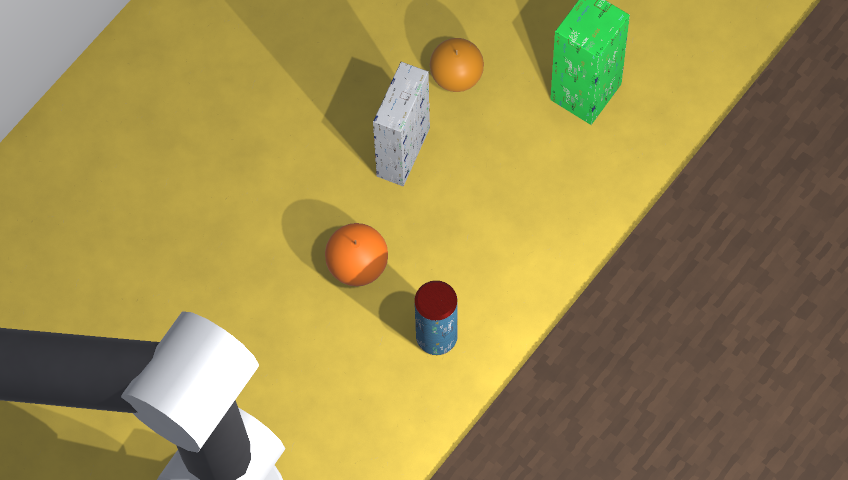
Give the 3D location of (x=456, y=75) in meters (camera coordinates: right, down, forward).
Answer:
(0.042, -0.214, 3.738)

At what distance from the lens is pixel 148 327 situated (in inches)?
144.52

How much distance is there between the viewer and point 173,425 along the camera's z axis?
122.94 inches

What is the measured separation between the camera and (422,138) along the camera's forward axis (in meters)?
3.746

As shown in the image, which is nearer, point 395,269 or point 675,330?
point 395,269

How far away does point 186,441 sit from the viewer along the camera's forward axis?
315.1 cm

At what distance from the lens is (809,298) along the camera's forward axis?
14.310ft

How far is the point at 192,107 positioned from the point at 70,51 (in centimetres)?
17.7

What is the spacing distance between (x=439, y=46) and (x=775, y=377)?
885mm

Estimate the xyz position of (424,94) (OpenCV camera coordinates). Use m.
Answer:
(0.001, -0.185, 3.643)

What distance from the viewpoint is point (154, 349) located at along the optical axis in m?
3.158

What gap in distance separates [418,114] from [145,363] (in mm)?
659

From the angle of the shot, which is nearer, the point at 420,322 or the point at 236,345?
the point at 236,345

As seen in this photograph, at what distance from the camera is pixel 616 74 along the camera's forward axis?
146.85 inches

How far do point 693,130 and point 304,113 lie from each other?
512 millimetres

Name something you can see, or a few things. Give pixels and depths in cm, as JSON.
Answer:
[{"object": "can", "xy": [436, 317], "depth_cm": 352.9}]

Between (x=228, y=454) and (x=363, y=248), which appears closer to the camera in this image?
(x=228, y=454)

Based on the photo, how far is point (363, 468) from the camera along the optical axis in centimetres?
359.6
